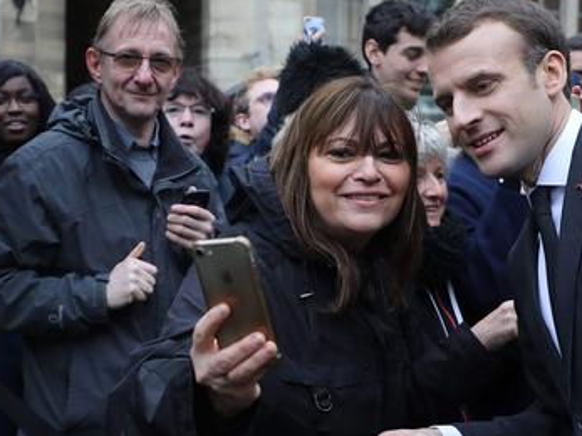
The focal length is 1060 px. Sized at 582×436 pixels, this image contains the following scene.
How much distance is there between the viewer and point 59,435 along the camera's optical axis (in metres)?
2.89

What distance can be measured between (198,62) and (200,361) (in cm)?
1661

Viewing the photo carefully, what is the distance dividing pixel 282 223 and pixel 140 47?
1.16 meters

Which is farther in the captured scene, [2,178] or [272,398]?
[2,178]

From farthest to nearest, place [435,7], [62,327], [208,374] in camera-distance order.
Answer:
1. [435,7]
2. [62,327]
3. [208,374]

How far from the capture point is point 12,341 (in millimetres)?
3924

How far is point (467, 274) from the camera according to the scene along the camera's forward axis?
8.83ft

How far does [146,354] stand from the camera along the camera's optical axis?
2224 millimetres

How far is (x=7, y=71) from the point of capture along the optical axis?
171 inches

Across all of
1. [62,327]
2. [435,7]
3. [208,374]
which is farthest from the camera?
[435,7]

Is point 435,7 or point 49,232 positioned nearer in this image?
point 49,232

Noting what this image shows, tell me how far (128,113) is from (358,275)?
1.24 metres

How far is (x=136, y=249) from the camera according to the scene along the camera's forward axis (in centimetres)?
297

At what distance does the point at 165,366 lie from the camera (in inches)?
84.0

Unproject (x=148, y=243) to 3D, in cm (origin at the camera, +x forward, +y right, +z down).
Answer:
(312, -42, 8)

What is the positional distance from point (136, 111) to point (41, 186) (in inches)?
15.1

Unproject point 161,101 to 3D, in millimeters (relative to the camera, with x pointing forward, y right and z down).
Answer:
(3295, -404, -365)

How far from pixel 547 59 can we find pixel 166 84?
1462 millimetres

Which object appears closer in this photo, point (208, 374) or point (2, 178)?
point (208, 374)

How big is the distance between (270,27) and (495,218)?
1502 centimetres

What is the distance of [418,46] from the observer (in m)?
4.48

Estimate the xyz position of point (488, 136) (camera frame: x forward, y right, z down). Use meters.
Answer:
(2.12, 0.40, -0.16)

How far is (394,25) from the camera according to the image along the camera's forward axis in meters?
4.47
